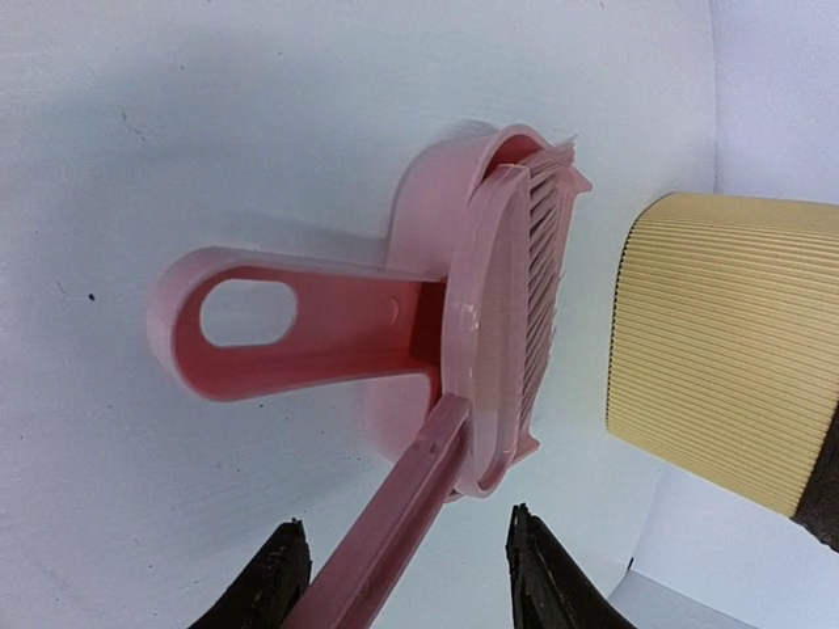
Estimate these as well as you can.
- the pink brush at 493,302 lateral offset from jaws: right by 24 mm
- the pink dustpan at 341,328 left or right of hand: left
- Up/down to aim the gripper at the pink brush at 493,302 (camera frame): up
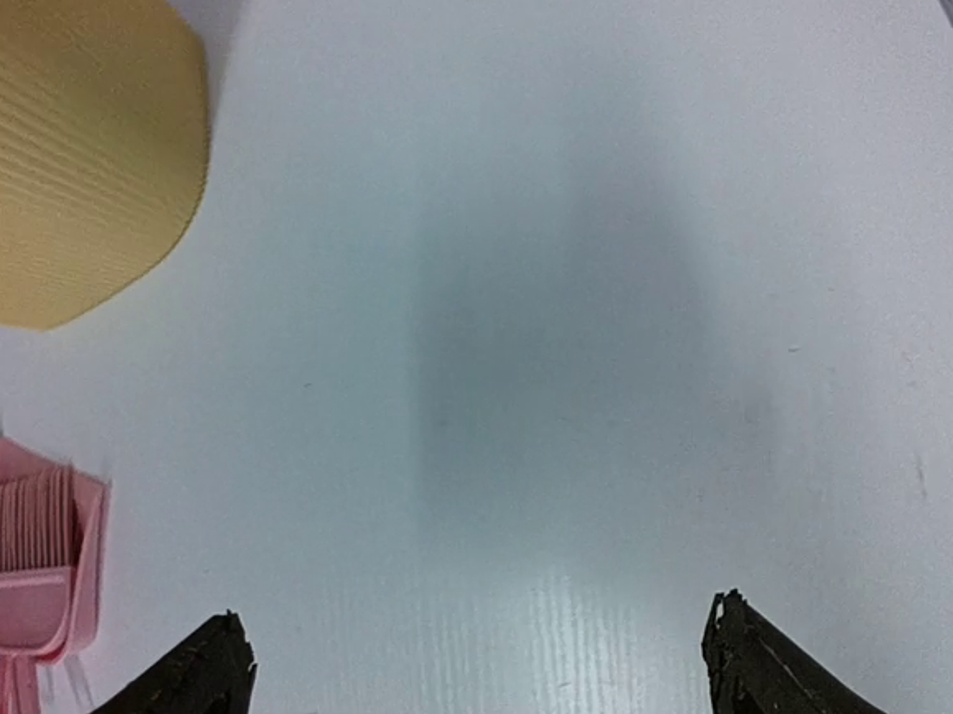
- the bin at 63,135 lateral offset from jaws: left by 175 mm
- the dustpan at 89,537 left or right of hand: left
- Up/down to aim the gripper at the bin at 63,135 (camera frame): up
